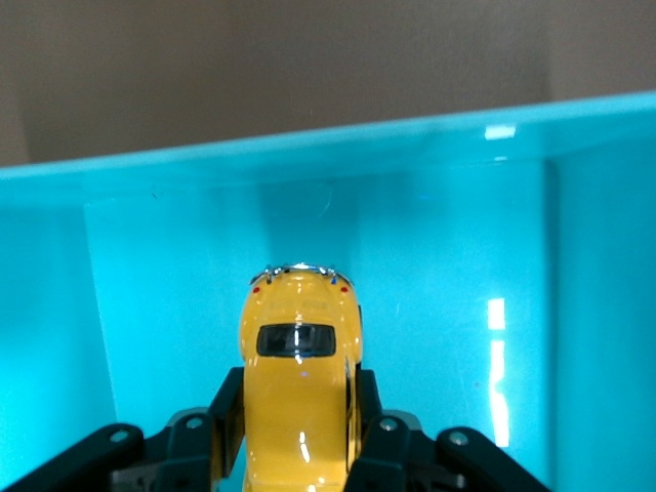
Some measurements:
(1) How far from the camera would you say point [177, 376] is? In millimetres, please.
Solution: roughly 274 millimetres
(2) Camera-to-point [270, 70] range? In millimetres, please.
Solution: roughly 226 millimetres
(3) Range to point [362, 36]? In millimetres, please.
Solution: roughly 211 millimetres
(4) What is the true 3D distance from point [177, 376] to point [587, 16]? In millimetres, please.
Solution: roughly 314 millimetres
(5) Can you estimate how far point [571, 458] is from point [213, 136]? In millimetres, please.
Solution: roughly 269 millimetres
